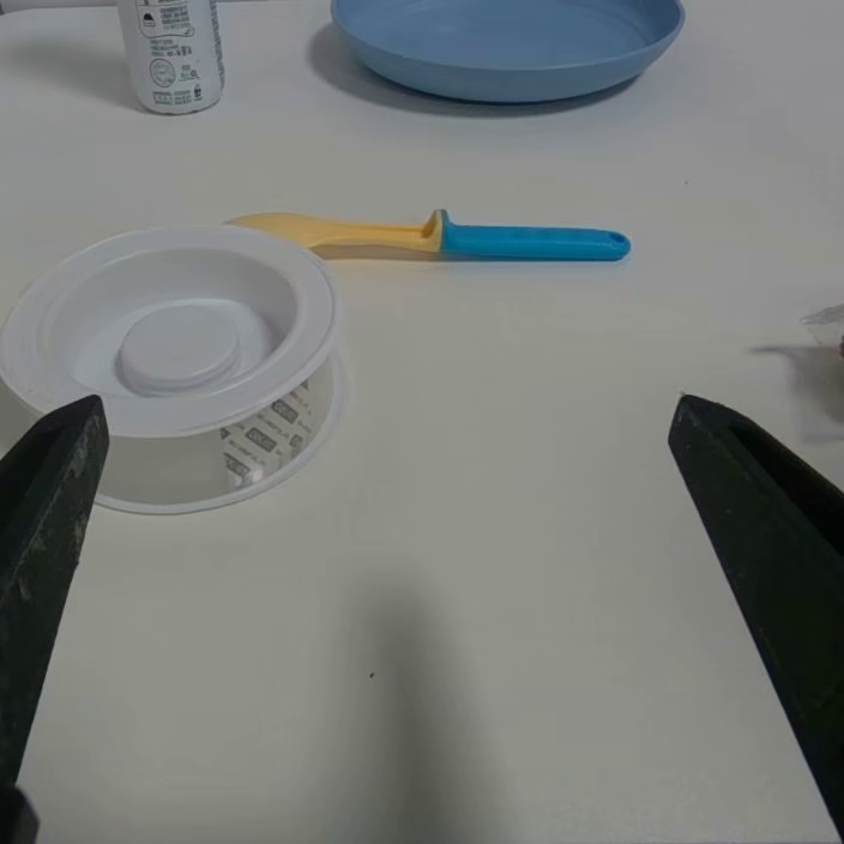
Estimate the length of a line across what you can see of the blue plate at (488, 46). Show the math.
Real size: about 15.7 cm
Edge pixels: (353, 51), (663, 51)
Size in the image = 663 - 353 = 310 px
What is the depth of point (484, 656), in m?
0.186
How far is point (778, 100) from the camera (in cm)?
39.8
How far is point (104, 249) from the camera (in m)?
0.255
